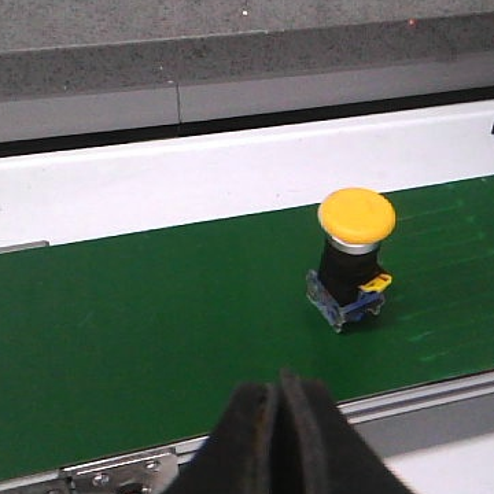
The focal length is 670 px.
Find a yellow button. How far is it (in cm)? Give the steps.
Position in the image: (357, 216)
Endpoints: (319, 216), (394, 216)
Apparent span = 394 - 319 = 75 px
Real span ≈ 3.5 cm
Distance from the camera = focal length * real span / apparent span = 670 * 3.5 / 75 = 31.3 cm
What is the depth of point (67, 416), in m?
0.333
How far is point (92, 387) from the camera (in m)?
0.345
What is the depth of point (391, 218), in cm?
31.2
